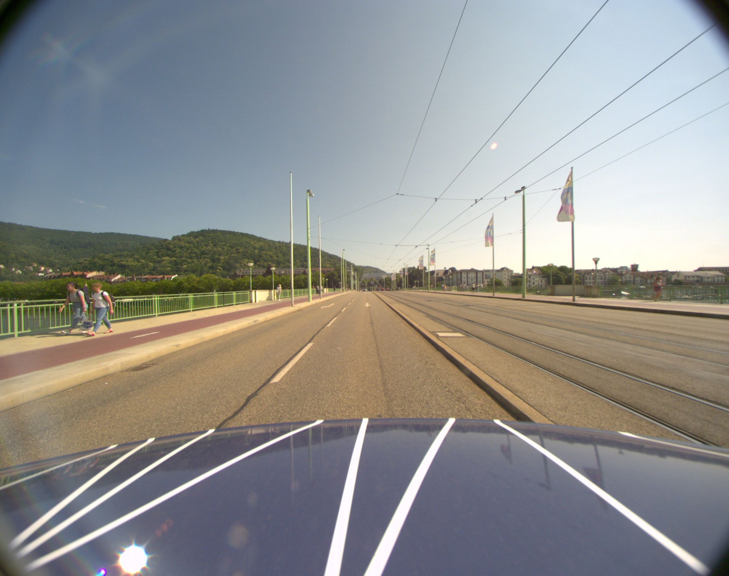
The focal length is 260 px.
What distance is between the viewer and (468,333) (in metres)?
8.06

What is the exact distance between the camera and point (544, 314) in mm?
13383

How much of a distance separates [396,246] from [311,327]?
1630cm

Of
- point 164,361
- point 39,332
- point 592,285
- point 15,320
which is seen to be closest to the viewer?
point 164,361

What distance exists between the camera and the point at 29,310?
769 centimetres

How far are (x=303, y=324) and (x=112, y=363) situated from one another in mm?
6608

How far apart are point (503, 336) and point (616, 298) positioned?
20837mm

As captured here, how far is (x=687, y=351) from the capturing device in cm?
567

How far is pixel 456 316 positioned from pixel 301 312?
10.1 metres

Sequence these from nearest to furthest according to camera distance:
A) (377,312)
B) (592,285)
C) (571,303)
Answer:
(377,312), (571,303), (592,285)

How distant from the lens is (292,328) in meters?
10.6

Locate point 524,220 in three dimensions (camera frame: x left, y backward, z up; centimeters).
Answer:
(-1534, -2473, 679)

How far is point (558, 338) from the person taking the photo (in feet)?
23.7

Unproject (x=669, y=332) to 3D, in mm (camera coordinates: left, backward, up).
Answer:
(-9937, -8369, -1348)

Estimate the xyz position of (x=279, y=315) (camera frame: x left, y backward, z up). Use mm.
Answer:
(4834, -14335, -1357)

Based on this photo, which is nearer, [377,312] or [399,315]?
[399,315]

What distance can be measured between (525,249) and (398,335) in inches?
882

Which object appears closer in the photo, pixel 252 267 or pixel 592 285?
pixel 252 267

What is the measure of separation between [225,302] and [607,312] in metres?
24.0

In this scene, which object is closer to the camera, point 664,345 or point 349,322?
point 664,345

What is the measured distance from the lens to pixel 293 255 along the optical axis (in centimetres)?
1910

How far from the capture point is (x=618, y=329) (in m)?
8.23

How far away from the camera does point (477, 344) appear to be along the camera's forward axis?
6.67 m
